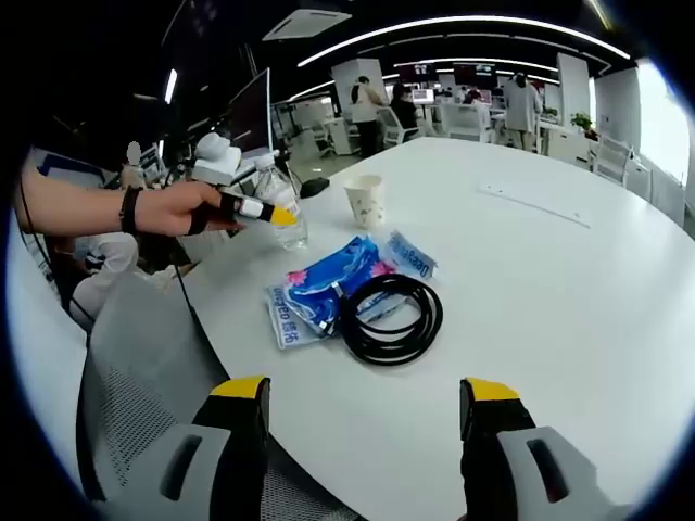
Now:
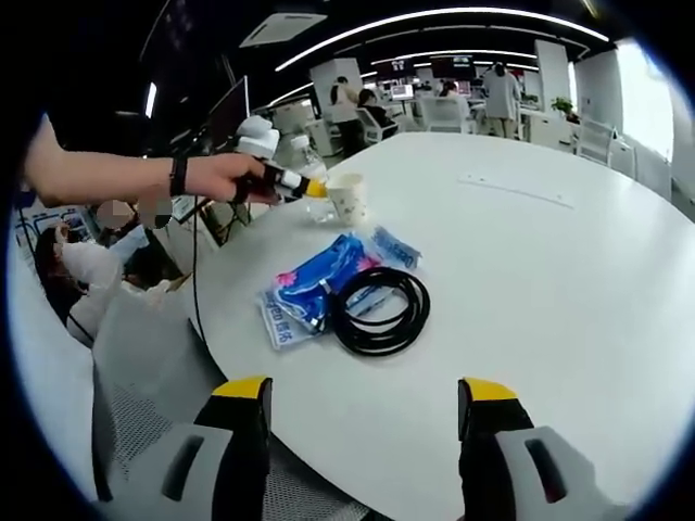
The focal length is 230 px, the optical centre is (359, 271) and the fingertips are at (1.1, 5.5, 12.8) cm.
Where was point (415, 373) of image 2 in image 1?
[423, 384]
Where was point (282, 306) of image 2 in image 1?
[291, 306]
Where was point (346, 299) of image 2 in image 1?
[357, 304]
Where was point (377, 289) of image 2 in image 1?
[390, 296]
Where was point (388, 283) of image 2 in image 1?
[401, 291]
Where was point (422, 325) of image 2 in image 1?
[434, 337]
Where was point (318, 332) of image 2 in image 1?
[326, 336]
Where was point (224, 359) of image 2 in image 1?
[226, 354]
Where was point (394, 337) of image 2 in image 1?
[404, 347]
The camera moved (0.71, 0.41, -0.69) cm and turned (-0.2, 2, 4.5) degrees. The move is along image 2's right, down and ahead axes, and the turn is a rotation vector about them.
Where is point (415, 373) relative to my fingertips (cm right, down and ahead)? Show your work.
Match in image 1: (423, 384)
Lens distortion: too large to triangulate
Depth ~ 19.7 cm
Right of the camera ~ 5.3 cm
Down from the camera ~ 9.6 cm
From the fingertips = (right, down, depth) - fingertips = (5.3, 9.6, 19.7) - (1.1, 5.5, 12.8) = (4.2, 4.1, 6.9) cm
Would the fingertips close on that exact spot? no
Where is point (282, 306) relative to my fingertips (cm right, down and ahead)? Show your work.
Match in image 1: (291, 306)
Lens distortion: small
With the camera's turn undone = (291, 306) rotated by (0.2, -2, -4.5) degrees = (285, 311)
Shift in y = 311 - 306 = 5 px, too small to triangulate
Depth ~ 24.7 cm
Right of the camera ~ -8.6 cm
Down from the camera ~ 3.9 cm
From the fingertips = (right, down, depth) - fingertips = (-8.6, 3.9, 24.7) - (1.1, 5.5, 12.8) = (-9.7, -1.6, 11.9) cm
Would the fingertips close on that exact spot? no
